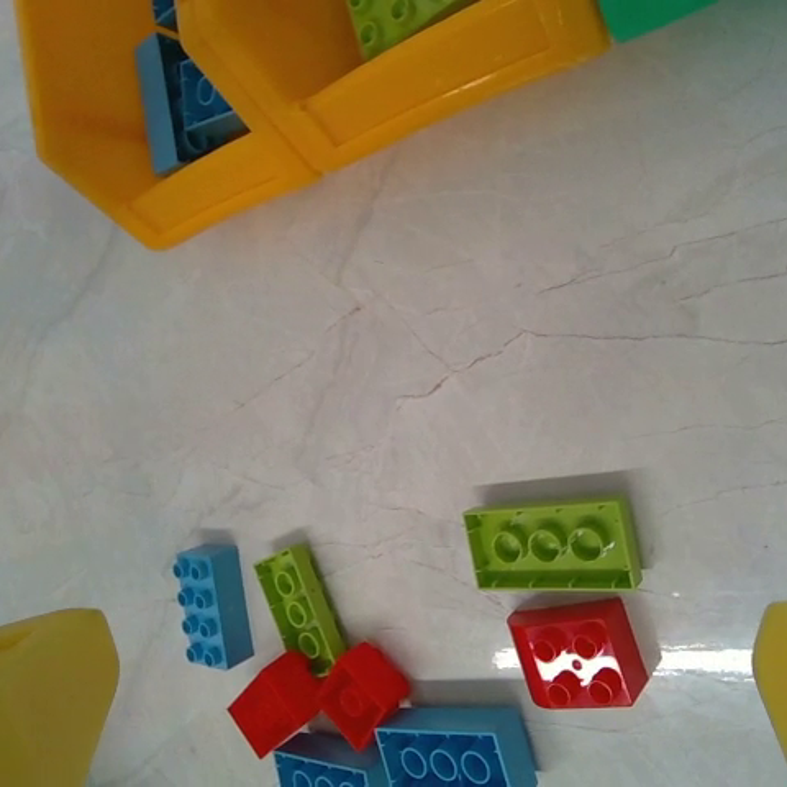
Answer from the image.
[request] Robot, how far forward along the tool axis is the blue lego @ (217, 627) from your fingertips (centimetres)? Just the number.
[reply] 18.8
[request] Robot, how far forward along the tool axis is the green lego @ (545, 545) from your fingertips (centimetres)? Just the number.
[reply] 12.4
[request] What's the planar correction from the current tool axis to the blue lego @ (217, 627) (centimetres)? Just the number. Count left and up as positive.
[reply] 11.3, -19.3
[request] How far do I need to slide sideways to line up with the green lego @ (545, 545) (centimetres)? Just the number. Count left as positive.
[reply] -4.4
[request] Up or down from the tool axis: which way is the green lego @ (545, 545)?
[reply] down
